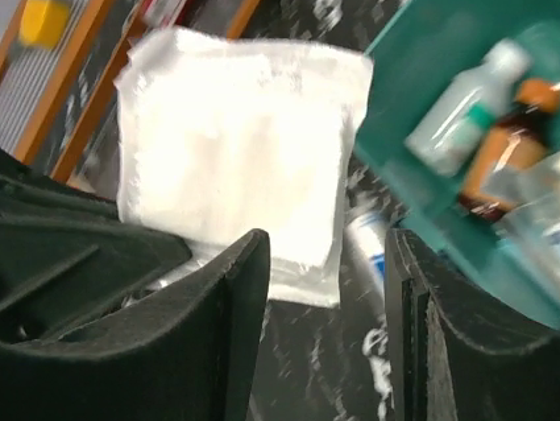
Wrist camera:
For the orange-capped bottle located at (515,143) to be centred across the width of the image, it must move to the left.
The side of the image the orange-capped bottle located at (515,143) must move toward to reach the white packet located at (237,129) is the left.
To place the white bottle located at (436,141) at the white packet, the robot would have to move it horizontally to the left in the image.
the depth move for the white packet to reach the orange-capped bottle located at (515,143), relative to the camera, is farther
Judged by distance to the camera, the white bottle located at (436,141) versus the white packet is farther.
